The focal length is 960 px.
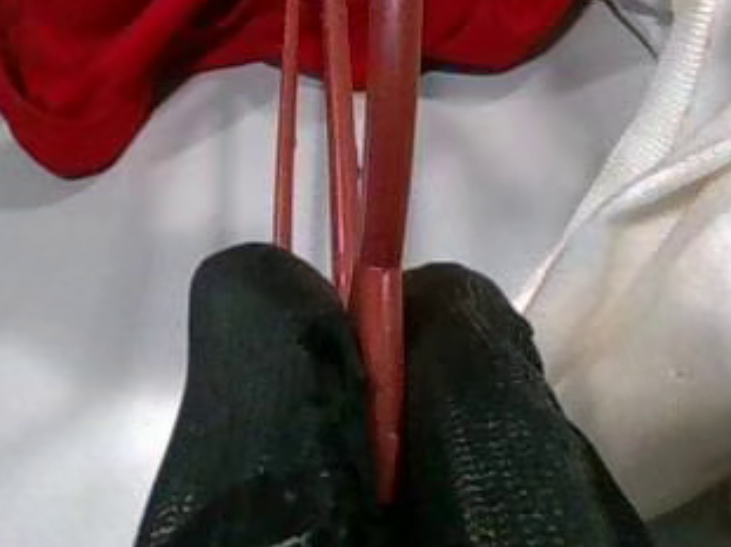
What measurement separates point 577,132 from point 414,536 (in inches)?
6.90

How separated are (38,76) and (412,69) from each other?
9.08 inches

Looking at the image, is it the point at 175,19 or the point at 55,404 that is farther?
the point at 175,19

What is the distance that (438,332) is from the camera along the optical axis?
0.08m

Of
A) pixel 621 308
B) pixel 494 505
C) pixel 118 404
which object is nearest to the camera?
pixel 494 505

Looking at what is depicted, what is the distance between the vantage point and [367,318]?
0.246ft

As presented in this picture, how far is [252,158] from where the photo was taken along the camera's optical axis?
0.25m

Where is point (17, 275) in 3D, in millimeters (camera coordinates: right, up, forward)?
(-93, -1, 250)

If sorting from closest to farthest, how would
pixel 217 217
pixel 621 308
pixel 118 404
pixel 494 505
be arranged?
1. pixel 494 505
2. pixel 621 308
3. pixel 118 404
4. pixel 217 217

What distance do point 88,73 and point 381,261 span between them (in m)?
0.22

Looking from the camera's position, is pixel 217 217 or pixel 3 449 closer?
pixel 3 449

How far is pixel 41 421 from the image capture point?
0.700 feet

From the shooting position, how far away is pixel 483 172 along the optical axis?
0.23 metres

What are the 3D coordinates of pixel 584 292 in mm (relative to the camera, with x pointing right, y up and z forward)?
(35, -3, 161)

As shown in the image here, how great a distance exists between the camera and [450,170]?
0.23 m

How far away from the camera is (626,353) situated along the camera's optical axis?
0.15 meters

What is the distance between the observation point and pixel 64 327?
0.761 ft

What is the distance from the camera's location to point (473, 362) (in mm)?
74

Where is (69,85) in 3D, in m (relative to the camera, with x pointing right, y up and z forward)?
(-0.087, 0.055, 0.270)

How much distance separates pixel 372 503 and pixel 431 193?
16.8cm

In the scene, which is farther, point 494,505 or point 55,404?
point 55,404

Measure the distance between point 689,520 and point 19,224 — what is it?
0.624 feet

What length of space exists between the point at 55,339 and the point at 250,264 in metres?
0.16
